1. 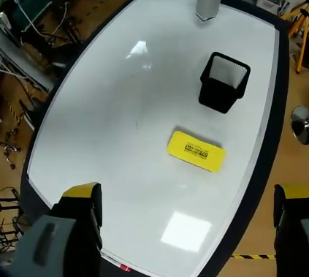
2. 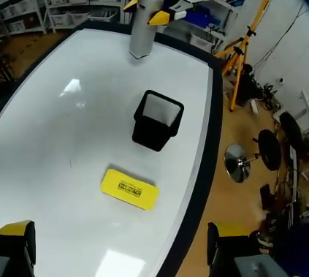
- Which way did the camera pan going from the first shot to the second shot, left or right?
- Right.
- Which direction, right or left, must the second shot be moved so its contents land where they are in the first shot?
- Right.
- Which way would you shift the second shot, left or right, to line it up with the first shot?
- Right.
